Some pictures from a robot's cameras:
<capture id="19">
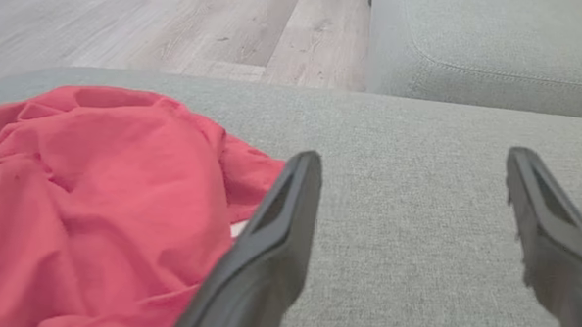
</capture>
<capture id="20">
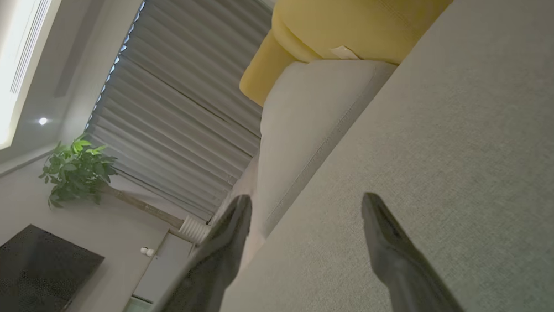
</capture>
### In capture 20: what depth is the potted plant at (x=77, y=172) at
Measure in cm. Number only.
317.6

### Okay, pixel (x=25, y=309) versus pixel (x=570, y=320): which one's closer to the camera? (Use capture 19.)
pixel (x=570, y=320)

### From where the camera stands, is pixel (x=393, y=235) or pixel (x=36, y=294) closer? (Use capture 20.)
pixel (x=393, y=235)

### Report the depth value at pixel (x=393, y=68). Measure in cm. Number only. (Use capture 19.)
67.2

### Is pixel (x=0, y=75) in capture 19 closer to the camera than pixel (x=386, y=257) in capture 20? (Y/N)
N

